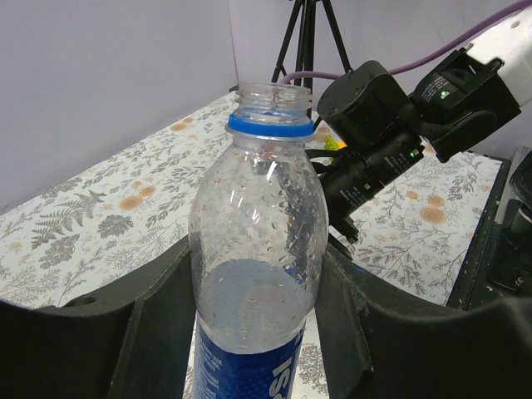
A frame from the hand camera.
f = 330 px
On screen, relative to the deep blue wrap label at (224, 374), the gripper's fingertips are higher.
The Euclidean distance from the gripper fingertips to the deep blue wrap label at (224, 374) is 5.6 cm.
